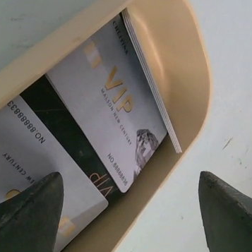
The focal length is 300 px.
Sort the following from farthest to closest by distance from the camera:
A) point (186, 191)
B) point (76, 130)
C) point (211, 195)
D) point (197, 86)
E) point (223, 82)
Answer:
point (223, 82) > point (186, 191) > point (197, 86) > point (76, 130) > point (211, 195)

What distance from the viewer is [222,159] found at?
0.33m

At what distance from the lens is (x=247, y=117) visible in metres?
0.36

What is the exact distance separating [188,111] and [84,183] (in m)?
0.09

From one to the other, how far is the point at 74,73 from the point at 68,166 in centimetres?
4.6

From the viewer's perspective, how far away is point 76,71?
14.3 centimetres

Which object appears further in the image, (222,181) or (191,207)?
(191,207)

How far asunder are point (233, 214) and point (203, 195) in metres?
0.04

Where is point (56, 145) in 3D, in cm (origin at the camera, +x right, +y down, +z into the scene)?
(-3.3, 1.0, 14.6)

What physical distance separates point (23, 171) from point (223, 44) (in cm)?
23.3

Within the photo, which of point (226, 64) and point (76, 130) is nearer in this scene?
point (76, 130)

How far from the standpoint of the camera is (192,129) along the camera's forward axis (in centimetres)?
20.3

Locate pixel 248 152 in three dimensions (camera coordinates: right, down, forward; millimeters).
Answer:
(153, 33, 373)

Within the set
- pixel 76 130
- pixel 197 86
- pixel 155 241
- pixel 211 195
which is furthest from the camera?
pixel 155 241

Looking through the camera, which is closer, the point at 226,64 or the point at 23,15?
the point at 23,15

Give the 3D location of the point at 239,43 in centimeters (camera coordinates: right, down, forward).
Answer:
(11.8, -8.6, 31.7)

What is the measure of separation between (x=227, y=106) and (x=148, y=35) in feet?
0.50

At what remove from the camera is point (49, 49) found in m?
0.13

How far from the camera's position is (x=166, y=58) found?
0.675 feet

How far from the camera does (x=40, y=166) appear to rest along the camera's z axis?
0.470 feet

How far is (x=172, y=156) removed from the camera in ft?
0.62

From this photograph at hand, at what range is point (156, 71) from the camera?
20.7 cm

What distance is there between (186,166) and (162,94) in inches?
3.65
